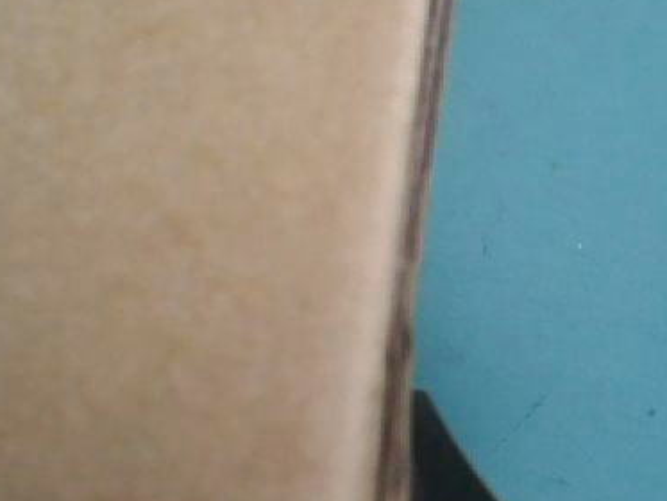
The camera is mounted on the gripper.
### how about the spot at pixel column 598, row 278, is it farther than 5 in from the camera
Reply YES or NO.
YES

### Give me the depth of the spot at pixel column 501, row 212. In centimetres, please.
30

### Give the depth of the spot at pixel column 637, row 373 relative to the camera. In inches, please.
12

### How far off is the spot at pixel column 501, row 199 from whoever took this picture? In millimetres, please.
303

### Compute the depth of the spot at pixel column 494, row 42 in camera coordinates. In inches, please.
12

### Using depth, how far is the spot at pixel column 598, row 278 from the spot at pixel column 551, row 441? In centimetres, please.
6

